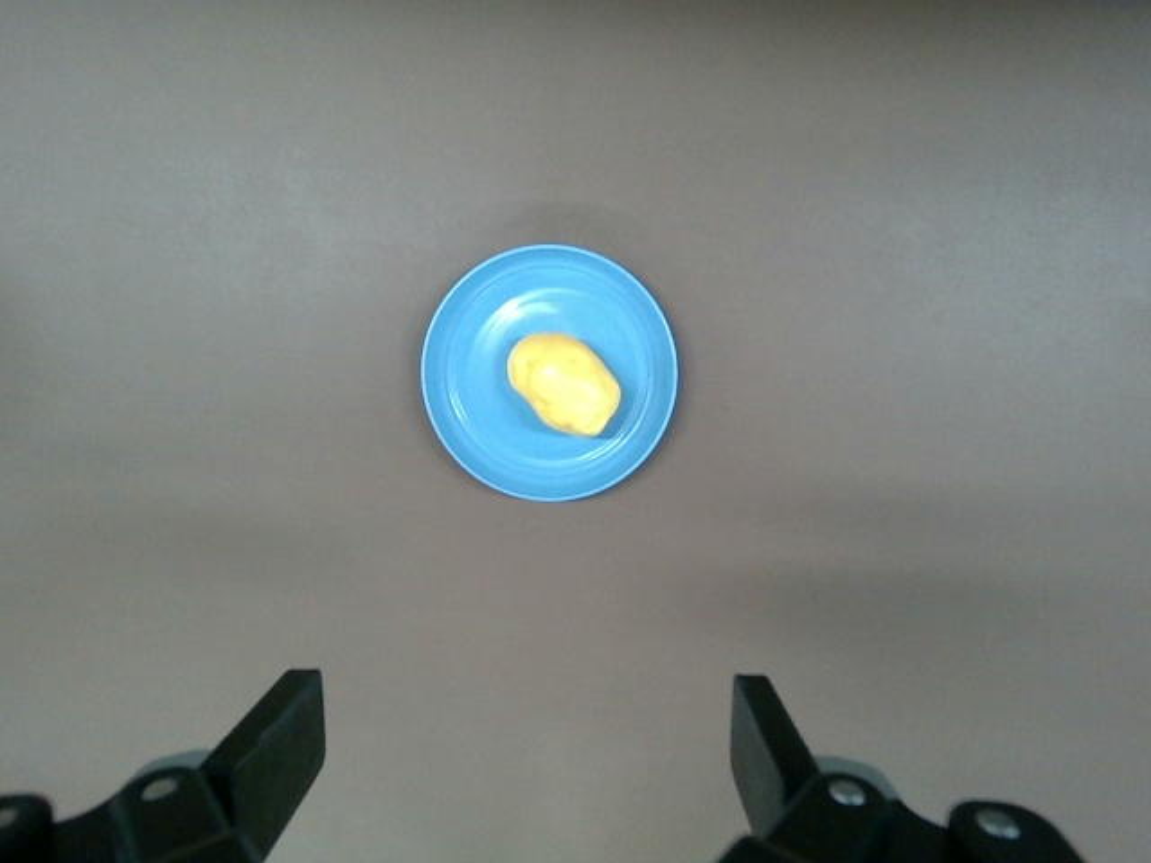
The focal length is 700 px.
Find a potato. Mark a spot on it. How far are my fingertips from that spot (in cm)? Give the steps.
Where the fingertips would meet: pixel (534, 687), depth: about 16.4 cm
Potato: pixel (563, 383), depth: about 51.5 cm
Ahead = object depth - fingertip depth = 51.5 - 16.4 = 35.1 cm
Right of the fingertips: about -0.1 cm
Down from the fingertips: about -9.7 cm
Distance = sqrt(ahead^2 + right^2 + down^2) = sqrt(35.1^2 + (-0.1)^2 + (-9.7)^2) = 36.4 cm
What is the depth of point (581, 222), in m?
0.54
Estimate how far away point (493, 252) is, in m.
0.55
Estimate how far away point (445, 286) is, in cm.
55.4
